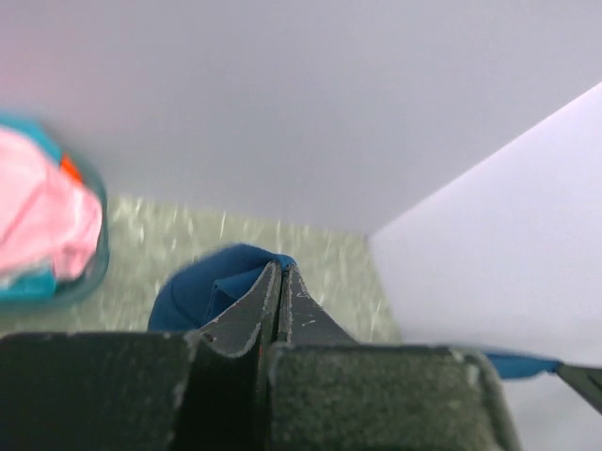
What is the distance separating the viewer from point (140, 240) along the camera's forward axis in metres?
0.643

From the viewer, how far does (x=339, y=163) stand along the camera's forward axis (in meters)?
0.772

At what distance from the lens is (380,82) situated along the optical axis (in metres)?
0.604

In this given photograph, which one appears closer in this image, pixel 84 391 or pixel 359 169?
pixel 84 391

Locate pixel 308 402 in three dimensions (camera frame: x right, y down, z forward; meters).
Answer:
(0.001, 0.015, 0.030)

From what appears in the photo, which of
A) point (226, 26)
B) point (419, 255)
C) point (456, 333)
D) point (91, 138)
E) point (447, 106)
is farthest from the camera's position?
point (419, 255)

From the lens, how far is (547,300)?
2.540ft

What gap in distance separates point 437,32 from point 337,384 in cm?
63.0

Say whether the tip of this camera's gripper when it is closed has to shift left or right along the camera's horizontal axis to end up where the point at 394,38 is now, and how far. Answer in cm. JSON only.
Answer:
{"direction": "right", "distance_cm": 14.5}

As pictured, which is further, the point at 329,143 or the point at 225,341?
the point at 329,143

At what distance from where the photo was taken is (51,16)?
39.5 centimetres

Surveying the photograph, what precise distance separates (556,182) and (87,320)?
0.931 m

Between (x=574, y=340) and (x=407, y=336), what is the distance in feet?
1.240

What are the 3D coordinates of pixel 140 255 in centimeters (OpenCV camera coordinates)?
(-27.3, 4.7, 62.8)

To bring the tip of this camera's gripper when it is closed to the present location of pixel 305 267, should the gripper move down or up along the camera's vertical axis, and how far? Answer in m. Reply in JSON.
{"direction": "down", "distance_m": 0.077}

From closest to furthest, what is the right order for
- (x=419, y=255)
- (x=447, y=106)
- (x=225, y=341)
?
1. (x=225, y=341)
2. (x=447, y=106)
3. (x=419, y=255)

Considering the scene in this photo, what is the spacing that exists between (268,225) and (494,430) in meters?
0.851

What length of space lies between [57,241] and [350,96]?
488 mm

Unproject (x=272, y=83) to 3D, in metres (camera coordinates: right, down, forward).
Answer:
(-0.041, -0.217, 0.549)

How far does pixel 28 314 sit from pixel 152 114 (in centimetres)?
32.2

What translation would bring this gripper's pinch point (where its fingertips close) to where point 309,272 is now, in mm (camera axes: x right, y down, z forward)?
(30, 87, 728)

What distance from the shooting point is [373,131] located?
71.1 centimetres

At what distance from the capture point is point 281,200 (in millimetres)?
833

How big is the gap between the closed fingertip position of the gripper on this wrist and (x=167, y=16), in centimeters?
41.2

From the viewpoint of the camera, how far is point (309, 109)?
61.7cm

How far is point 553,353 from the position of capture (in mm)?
756

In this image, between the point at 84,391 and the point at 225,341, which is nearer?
the point at 84,391
